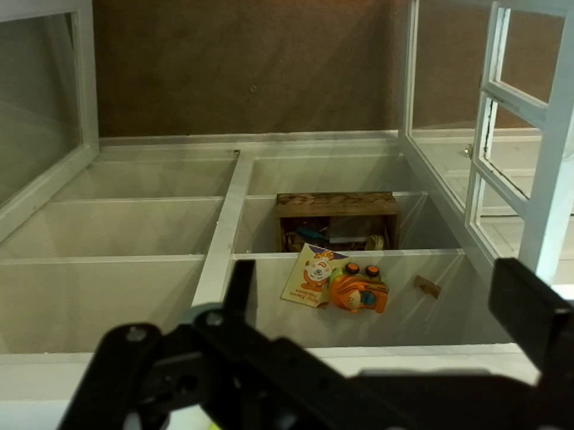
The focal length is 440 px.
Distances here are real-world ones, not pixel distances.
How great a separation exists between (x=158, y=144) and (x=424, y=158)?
0.84m

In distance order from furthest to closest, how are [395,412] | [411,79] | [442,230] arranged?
1. [411,79]
2. [442,230]
3. [395,412]

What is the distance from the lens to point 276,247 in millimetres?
1069

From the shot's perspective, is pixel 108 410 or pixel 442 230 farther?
pixel 442 230

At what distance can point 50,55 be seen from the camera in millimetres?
1148

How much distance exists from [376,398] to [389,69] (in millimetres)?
1400

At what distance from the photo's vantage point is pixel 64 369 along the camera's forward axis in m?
0.57

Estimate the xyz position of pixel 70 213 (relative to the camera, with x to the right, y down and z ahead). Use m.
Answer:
(-0.555, -0.004, 1.136)

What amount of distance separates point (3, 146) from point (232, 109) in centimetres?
66.2

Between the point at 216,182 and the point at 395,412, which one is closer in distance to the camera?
the point at 395,412

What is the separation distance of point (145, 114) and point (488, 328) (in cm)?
117.6

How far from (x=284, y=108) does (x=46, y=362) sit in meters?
1.04

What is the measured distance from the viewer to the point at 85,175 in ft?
4.41

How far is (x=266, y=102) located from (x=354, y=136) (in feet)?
1.01

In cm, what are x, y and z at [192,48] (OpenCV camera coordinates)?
(-28.5, -50.5, 133.8)

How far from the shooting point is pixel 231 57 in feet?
4.42

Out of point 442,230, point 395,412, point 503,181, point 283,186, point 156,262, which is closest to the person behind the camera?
point 395,412

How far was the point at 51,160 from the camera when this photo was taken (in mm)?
1176

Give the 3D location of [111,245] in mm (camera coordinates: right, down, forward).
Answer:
(-464, 80, 1168)

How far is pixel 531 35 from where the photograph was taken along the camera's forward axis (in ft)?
4.08

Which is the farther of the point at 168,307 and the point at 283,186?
the point at 283,186

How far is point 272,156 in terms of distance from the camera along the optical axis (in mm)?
1367

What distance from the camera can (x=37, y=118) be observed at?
1107mm
